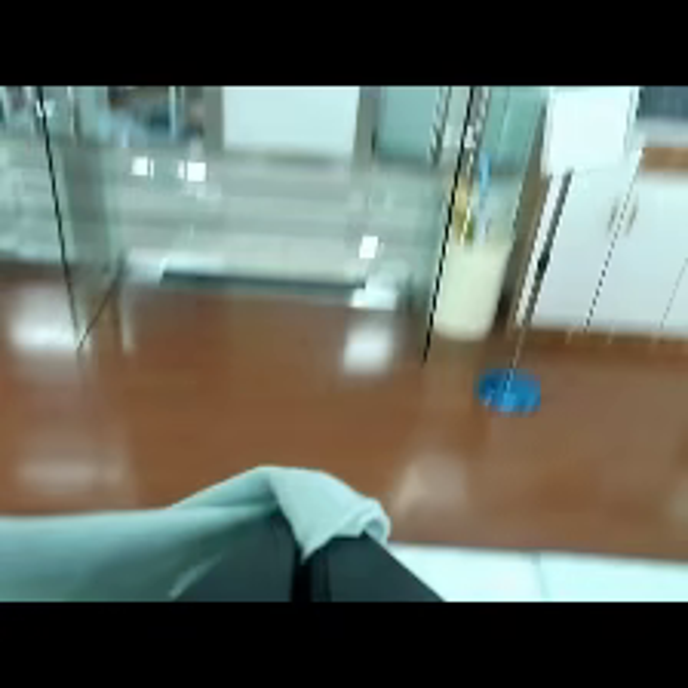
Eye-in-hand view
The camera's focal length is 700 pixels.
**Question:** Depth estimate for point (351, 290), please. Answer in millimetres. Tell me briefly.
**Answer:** From the viewpoint of this photo, point (351, 290) is 1412 mm away.

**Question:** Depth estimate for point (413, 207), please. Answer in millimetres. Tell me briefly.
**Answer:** From the viewpoint of this photo, point (413, 207) is 1303 mm away.

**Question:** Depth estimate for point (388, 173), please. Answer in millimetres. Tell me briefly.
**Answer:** From the viewpoint of this photo, point (388, 173) is 1271 mm away.

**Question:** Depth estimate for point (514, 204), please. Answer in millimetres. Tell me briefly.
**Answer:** From the viewpoint of this photo, point (514, 204) is 1234 mm away.

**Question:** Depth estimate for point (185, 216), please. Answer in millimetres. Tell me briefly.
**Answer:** From the viewpoint of this photo, point (185, 216) is 1338 mm away.

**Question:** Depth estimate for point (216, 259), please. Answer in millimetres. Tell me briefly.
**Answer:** From the viewpoint of this photo, point (216, 259) is 1384 mm away.

